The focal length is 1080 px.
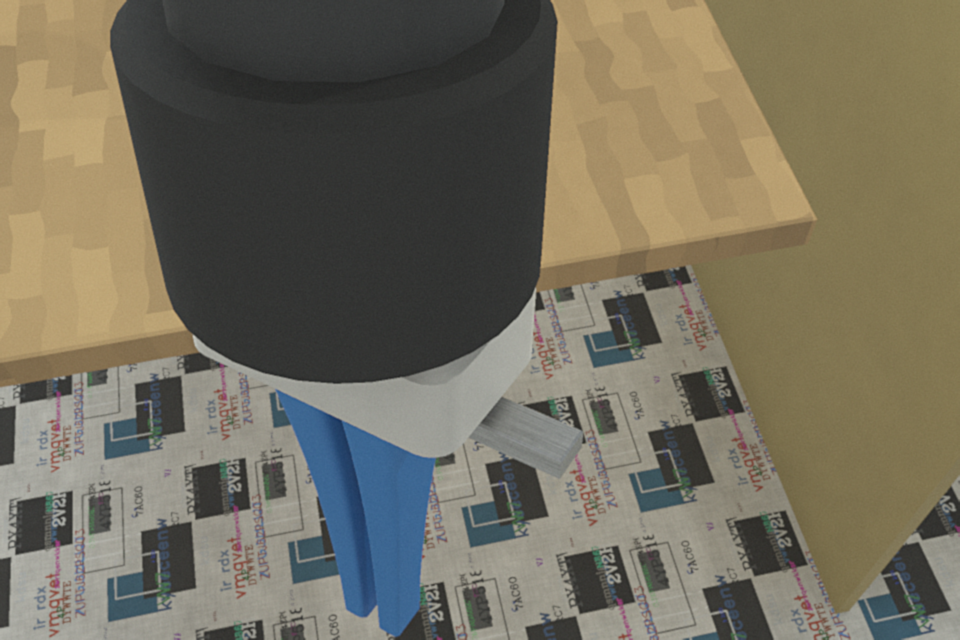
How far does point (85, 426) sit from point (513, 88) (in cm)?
163.3

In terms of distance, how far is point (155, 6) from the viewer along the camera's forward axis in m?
0.177

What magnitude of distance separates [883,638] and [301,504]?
33.12 inches

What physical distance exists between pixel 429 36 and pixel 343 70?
1.4 cm

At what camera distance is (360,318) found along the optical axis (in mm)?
178

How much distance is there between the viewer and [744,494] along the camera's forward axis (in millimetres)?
1599

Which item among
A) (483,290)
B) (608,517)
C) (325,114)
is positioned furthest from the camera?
(608,517)

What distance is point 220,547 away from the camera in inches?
61.11

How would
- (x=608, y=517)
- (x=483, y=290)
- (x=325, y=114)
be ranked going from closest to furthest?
(x=325, y=114), (x=483, y=290), (x=608, y=517)

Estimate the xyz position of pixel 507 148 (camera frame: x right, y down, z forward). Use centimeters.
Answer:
(0.4, -2.7, 17.2)

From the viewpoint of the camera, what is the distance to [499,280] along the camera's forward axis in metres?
0.189

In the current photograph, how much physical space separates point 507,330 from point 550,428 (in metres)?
0.023

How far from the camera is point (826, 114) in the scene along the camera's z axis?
1.261 metres

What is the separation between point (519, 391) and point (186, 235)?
153.2 cm

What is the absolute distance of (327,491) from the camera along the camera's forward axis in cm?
25.9

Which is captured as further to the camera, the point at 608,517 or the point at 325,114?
the point at 608,517

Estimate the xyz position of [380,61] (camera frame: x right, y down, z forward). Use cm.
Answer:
(-1.5, -3.8, 15.9)

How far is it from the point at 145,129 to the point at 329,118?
0.034 metres

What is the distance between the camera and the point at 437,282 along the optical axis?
17.8cm

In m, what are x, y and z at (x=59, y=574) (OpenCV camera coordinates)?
(-0.597, 0.362, 1.529)

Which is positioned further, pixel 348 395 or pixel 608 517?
pixel 608 517

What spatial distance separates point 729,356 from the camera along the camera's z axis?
1.733m

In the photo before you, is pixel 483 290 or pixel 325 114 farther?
pixel 483 290
